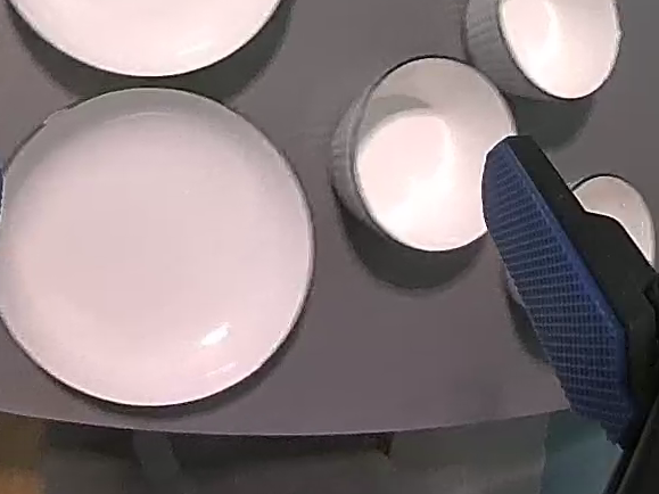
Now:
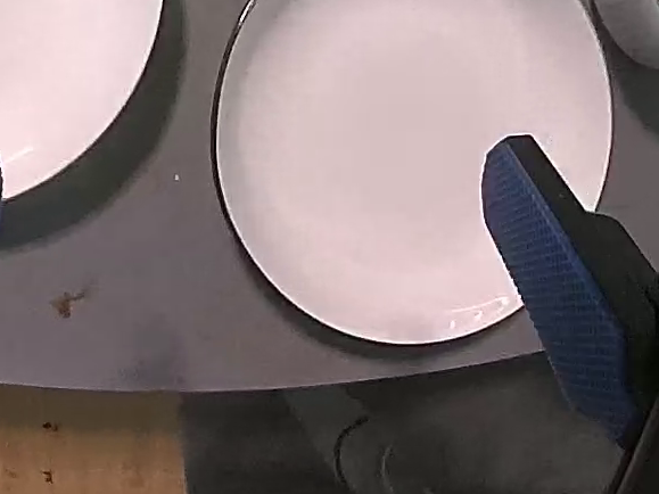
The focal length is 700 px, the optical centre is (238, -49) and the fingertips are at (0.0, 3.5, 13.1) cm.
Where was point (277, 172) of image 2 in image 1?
[38, 271]
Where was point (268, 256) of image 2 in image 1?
[24, 331]
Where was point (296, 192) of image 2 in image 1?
[51, 288]
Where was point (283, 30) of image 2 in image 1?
[48, 168]
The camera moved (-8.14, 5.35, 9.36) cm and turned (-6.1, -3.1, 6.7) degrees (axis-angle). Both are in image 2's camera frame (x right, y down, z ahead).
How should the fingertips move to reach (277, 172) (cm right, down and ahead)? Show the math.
Match in image 1: (38, 271)
Lens distortion: too large to triangulate
Depth ~ 24.2 cm
Right of the camera ~ 1.4 cm
Down from the camera ~ 7.9 cm
From the fingertips = (right, down, depth) - fingertips = (1.4, 7.9, 24.2) - (0.0, 3.5, 13.1) = (1.4, 4.4, 11.1) cm
Between the fingers? no
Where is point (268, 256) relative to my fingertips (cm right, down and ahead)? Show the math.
Match in image 1: (24, 331)
Lens distortion: too large to triangulate
Depth ~ 22.0 cm
Right of the camera ~ 1.0 cm
Down from the camera ~ 10.3 cm
From the fingertips = (right, down, depth) - fingertips = (1.0, 10.3, 22.0) - (0.0, 3.5, 13.1) = (1.0, 6.8, 8.9) cm
Between the fingers? no
